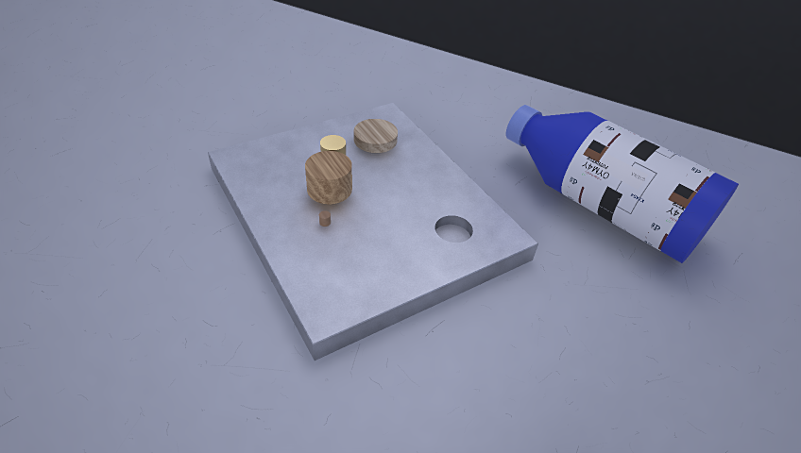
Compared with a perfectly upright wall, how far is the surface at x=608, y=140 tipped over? 71°
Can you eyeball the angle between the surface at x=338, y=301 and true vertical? 90°
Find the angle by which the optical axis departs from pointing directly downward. 45°
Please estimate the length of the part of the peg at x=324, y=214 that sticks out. 0.7 cm
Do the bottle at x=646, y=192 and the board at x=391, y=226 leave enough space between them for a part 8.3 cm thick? no
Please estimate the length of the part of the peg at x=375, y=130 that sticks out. 0.8 cm
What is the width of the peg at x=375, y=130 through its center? 3.4 cm
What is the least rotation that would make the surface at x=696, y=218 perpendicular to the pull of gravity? 56°
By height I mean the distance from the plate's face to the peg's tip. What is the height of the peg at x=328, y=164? 2.2 cm
